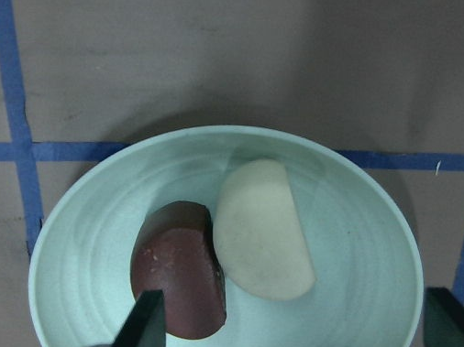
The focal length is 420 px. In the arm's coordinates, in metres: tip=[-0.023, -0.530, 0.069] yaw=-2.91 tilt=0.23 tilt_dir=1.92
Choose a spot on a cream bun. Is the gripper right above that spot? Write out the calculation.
Cream bun: pixel (263, 231)
Spot straight below the gripper: (284, 256)
Error right in the picture ≈ -0.008 m
Error up in the picture ≈ 0.012 m
Picture right, in the arm's axes = (cos(yaw), sin(yaw)) = (cos(-2.91), sin(-2.91)) = (-0.973, -0.230)
Picture up, in the arm's axes = (-sin(yaw), cos(yaw)) = (0.230, -0.973)
Move = error right × picture right + error up × picture up = -0.008 × (-0.973, -0.230) + 0.012 × (0.230, -0.973) = (0.011, -0.010) m
Goal = tip + move = (-0.023, -0.530) + (0.011, -0.010) = (-0.012, -0.540) m
Distance to move = √(0.011² + (-0.010)²) = 0.015 m
Lined up (within 0.02 m)? 0.015 < 0.02, so yes
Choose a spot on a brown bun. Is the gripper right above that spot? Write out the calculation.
Brown bun: pixel (180, 270)
Spot straight below the gripper: (284, 256)
Error right in the picture ≈ -0.046 m
Error up in the picture ≈ -0.007 m
Picture right, in the arm's axes = (cos(yaw), sin(yaw)) = (cos(-2.91), sin(-2.91)) = (-0.973, -0.230)
Picture up, in the arm's axes = (-sin(yaw), cos(yaw)) = (0.230, -0.973)
Move = error right × picture right + error up × picture up = -0.046 × (-0.973, -0.230) + (-0.007) × (0.230, -0.973) = (0.043, 0.017) m
Goal = tip + move = (-0.023, -0.530) + (0.043, 0.017) = (0.020, -0.513) m
Distance to move = √(0.043² + 0.017²) = 0.046 m
Lined up (within 0.02 m)? 0.046 ≥ 0.02, so no
